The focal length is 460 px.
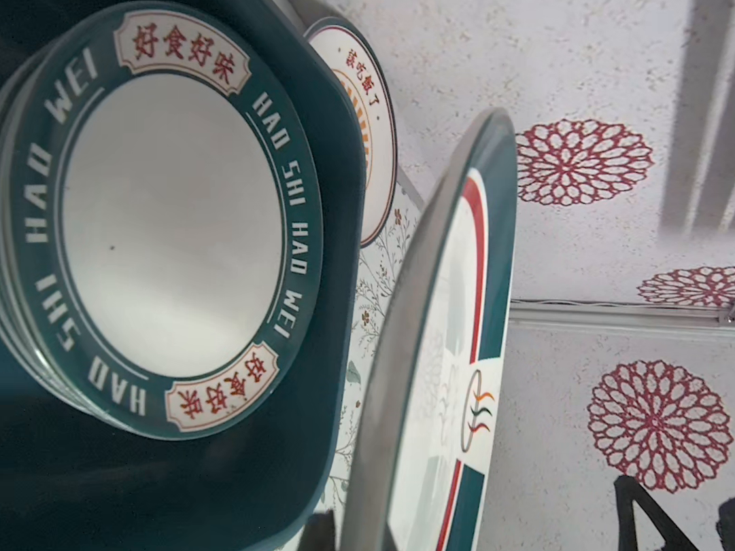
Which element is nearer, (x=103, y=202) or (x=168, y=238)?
(x=103, y=202)

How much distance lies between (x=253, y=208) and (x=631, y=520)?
0.367 m

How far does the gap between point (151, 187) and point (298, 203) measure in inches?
3.87

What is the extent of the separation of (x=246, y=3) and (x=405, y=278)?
0.602 ft

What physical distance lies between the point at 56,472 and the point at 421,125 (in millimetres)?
446

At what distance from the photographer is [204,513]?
0.764 ft

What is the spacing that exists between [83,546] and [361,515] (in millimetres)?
173

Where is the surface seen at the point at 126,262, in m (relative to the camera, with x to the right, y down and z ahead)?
(-0.101, -0.005, 0.185)

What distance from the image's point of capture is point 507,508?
0.883 metres

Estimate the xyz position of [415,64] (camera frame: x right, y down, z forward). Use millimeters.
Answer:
(43, -187, 434)

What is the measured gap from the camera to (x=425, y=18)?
386mm

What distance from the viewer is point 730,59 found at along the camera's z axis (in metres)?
0.378

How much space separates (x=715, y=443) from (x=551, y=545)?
0.320 meters

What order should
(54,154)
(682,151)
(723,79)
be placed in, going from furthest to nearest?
1. (682,151)
2. (723,79)
3. (54,154)

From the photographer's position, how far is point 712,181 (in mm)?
517

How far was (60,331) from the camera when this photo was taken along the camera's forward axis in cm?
15.0

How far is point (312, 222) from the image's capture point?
0.288 meters

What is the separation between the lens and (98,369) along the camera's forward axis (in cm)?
16.5

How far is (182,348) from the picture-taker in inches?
8.28

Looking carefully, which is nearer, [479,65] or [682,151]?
[479,65]

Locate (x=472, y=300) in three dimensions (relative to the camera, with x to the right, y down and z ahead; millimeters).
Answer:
(41, 10, 186)

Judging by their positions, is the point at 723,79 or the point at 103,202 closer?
the point at 103,202

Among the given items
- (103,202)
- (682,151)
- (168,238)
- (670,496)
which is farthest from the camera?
(670,496)
